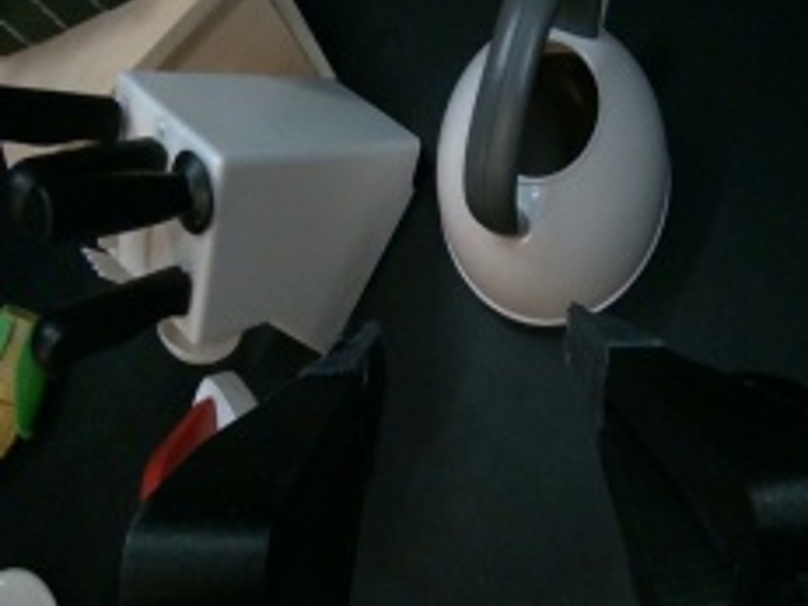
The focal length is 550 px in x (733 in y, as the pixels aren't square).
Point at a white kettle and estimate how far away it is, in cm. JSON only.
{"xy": [554, 176], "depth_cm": 24.0}
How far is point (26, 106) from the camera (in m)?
0.20
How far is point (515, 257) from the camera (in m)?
0.26
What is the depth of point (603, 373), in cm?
12.1
